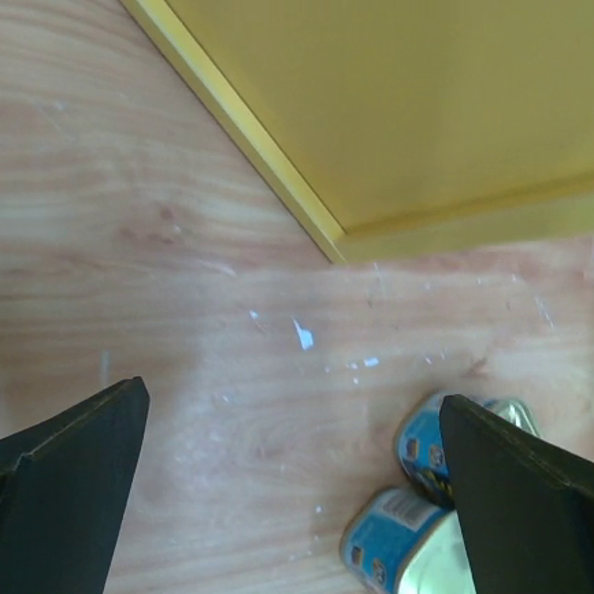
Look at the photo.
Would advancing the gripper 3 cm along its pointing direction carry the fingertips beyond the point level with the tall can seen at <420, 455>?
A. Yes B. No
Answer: B. No
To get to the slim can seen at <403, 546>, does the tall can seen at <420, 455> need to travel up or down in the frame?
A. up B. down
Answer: B. down
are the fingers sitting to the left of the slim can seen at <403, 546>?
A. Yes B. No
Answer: A. Yes
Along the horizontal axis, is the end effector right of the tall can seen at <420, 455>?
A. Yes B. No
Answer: B. No
